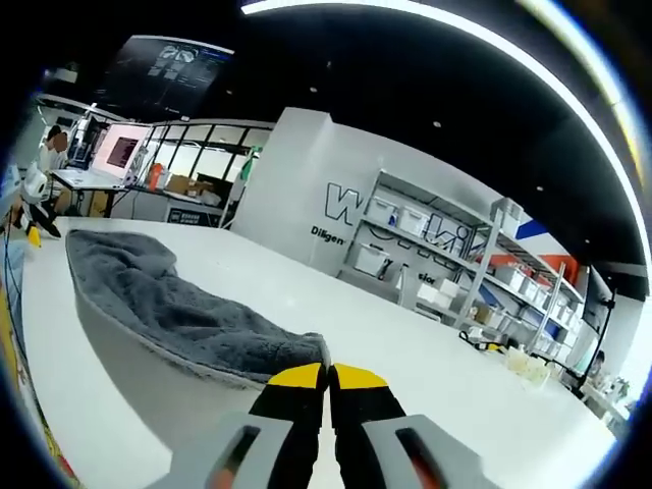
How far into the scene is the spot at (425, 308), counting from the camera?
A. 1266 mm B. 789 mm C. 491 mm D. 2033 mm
D

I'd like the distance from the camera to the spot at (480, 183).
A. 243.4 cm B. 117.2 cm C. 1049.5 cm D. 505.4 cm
A

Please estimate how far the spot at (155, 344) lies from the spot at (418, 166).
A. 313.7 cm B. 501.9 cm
A

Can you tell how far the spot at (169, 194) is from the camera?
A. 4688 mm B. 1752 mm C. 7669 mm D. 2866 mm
B

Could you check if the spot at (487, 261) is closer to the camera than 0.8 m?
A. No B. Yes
A

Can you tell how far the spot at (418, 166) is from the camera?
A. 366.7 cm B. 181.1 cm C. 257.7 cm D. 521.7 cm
C

